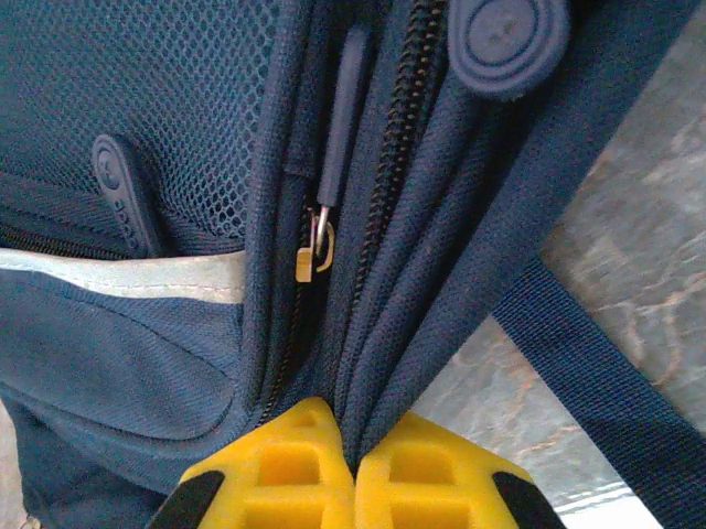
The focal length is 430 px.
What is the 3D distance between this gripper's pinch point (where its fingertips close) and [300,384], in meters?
0.02

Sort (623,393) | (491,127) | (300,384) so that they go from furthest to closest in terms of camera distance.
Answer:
1. (623,393)
2. (300,384)
3. (491,127)

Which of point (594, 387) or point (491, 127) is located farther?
point (594, 387)

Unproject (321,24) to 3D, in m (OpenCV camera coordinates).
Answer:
(-0.006, -0.040, 0.072)

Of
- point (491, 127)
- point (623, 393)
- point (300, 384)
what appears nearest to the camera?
point (491, 127)

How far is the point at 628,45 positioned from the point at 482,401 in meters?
0.12

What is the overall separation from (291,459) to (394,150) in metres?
0.05

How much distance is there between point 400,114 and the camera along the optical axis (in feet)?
0.22

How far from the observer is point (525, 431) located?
14.1 cm

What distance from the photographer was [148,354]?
0.13 metres

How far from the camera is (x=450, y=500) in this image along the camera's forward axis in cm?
5.8

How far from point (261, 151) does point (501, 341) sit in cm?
10.3

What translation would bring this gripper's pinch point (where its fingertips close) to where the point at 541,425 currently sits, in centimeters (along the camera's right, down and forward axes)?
(5.9, 1.8, 4.4)

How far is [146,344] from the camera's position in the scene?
132 mm

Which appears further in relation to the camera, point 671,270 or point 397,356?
point 671,270

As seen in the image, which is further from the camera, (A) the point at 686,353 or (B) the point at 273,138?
(A) the point at 686,353

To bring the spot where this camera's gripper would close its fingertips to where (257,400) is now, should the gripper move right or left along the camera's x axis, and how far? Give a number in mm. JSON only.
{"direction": "left", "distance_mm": 23}

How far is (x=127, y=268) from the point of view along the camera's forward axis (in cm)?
11.5

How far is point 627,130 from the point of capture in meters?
0.12

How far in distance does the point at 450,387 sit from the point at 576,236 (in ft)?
0.22

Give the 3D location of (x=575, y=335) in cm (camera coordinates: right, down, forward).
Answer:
(6.4, 2.2, 12.6)

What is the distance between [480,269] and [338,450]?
0.04 m

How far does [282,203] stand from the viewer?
0.08 metres

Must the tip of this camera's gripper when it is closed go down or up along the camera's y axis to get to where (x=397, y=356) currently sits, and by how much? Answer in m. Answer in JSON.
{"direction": "up", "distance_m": 0.020}

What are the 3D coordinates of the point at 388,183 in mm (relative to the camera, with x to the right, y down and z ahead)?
(5, -13, 71)

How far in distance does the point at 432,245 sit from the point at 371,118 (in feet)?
0.08

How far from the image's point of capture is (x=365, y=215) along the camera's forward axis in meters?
0.07
